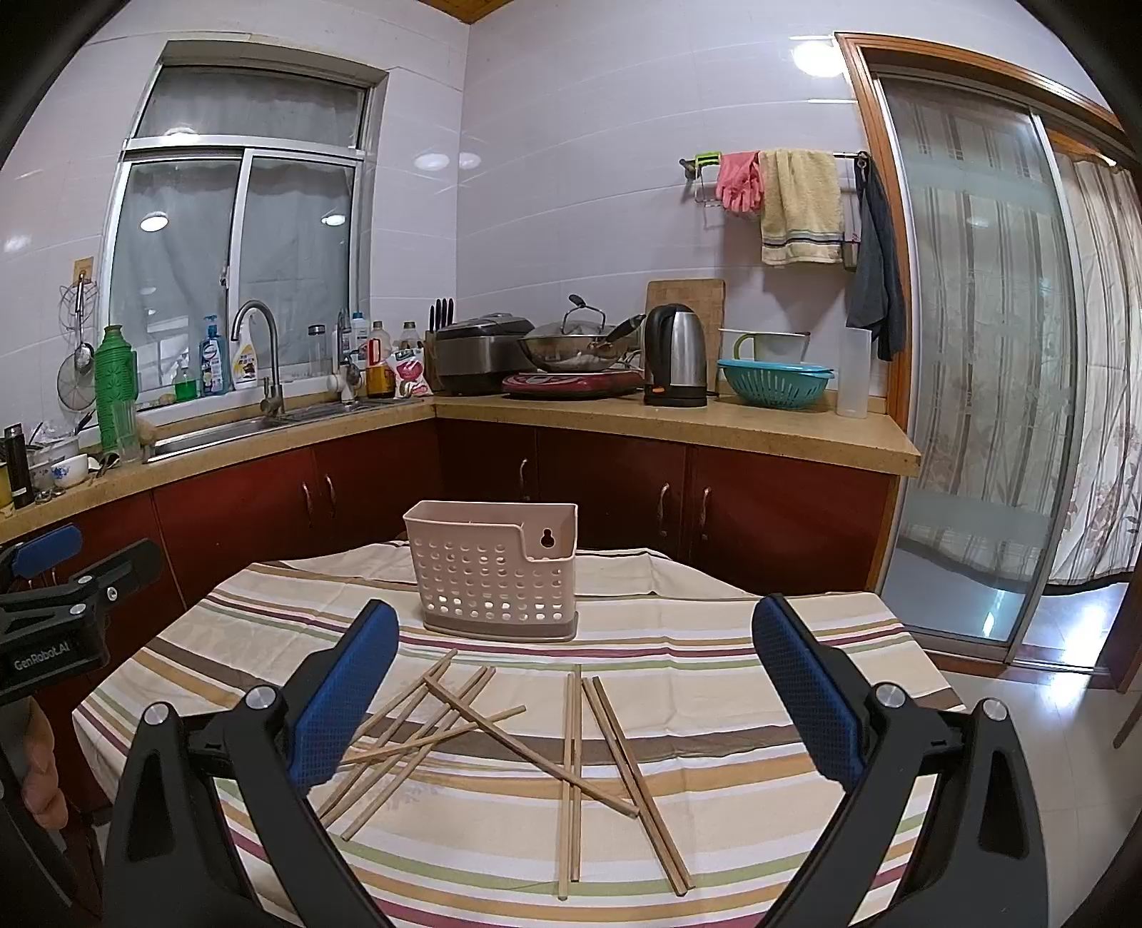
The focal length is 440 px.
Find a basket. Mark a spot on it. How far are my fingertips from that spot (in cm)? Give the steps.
Where the fingertips would meet: at (576, 602), depth ≈ 12.9 cm
Basket: at (493, 565), depth ≈ 44.9 cm
Ahead = object depth - fingertip depth = 44.9 - 12.9 = 32.0 cm
Right of the fingertips ≈ -8.5 cm
Down from the fingertips ≈ 5.1 cm
Total distance = sqrt(ahead^2 + right^2 + down^2) = sqrt(32.0^2 + (-8.5)^2 + 5.1^2) = 33.5 cm
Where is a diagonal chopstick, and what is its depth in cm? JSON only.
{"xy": [482, 678], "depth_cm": 40.9}
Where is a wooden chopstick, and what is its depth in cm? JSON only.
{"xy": [437, 691], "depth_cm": 37.8}
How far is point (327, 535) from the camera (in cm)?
93.1
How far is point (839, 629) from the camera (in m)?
0.451
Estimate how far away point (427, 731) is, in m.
0.337
